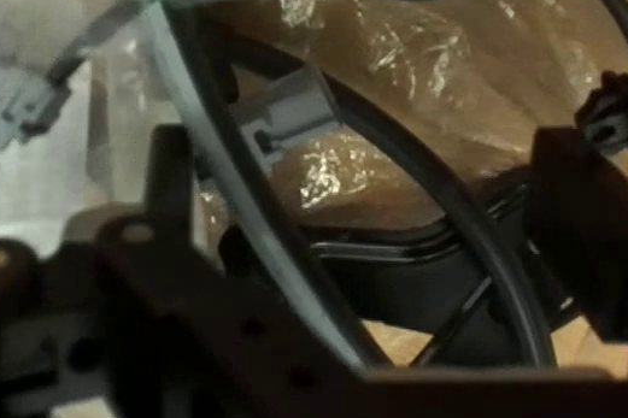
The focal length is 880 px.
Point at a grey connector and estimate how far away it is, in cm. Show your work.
Location: (286, 115)
Endpoints: (270, 85), (304, 140)
Size in pixels = √((304 - 270)² + (140 - 85)²) = 65 px
Actual size ≈ 1.4 cm
Depth = focal length · actual size / size in pixels = 880 · 1.4 / 65 = 19.0 cm
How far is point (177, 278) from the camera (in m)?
0.106
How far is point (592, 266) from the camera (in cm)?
14.3
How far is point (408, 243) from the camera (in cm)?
22.8
